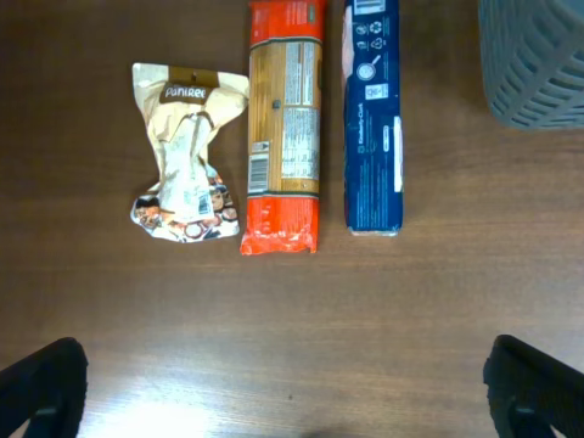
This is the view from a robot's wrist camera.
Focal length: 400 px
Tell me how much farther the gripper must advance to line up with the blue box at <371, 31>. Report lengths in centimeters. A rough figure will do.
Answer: 36 centimeters
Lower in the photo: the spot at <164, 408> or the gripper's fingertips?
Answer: the spot at <164, 408>
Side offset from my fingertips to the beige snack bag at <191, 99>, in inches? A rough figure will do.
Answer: left: 5 inches
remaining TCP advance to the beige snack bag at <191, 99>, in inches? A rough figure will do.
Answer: 17 inches
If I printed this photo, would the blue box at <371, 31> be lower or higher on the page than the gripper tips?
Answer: higher
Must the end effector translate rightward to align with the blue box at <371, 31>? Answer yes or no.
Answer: yes
